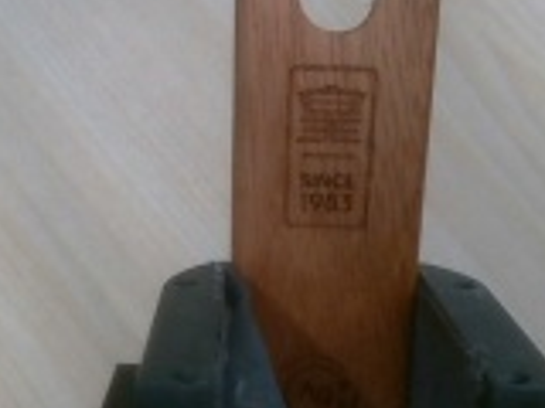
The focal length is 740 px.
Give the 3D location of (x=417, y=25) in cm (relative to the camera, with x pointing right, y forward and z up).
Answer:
(1.6, 8.6, 2.0)

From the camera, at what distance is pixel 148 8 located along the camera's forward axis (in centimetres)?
22.1

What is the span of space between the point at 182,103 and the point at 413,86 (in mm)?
133

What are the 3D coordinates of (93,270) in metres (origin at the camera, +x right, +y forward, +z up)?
(-0.048, 0.195, -0.018)

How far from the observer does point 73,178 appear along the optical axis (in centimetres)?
20.2

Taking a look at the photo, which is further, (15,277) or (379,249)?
(15,277)

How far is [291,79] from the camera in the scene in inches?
3.39

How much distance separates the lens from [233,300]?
3.57 inches

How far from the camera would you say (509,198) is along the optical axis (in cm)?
21.7

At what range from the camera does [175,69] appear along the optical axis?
0.216 m

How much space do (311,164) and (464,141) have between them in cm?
14.4

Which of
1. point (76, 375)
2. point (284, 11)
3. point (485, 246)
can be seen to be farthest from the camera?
point (485, 246)

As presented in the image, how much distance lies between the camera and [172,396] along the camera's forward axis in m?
0.071

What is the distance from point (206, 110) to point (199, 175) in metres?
0.020

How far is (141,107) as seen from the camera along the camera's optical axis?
211 millimetres

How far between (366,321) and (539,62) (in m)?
0.167

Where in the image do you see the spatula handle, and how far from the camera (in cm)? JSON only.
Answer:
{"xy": [328, 205], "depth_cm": 8.8}
